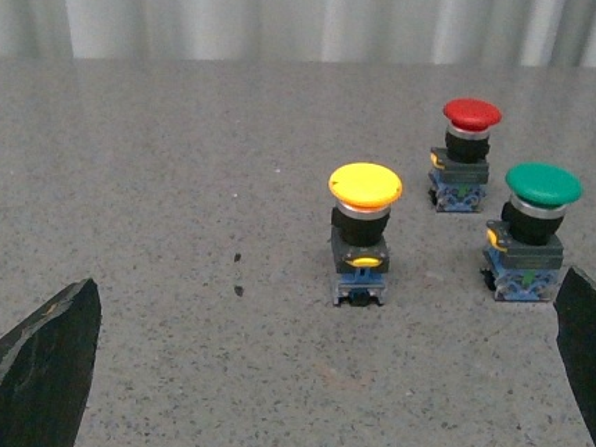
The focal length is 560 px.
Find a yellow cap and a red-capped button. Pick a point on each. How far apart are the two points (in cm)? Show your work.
Yellow cap: pixel (359, 185), depth ≈ 29.1 cm
Red-capped button: pixel (467, 113), depth ≈ 37.7 cm
Gap in the image plane ≈ 10.0 cm
Depth gap = 37.7 − 29.1 = 8.6 cm
Distance = √(gap in the image plane² + depth gap²) = √(10.0² + 8.6²) = 13.2 cm
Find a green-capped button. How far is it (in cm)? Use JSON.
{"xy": [544, 185], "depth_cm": 29.4}
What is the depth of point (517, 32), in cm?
71.7
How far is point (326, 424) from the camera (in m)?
0.251
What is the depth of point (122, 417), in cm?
25.4
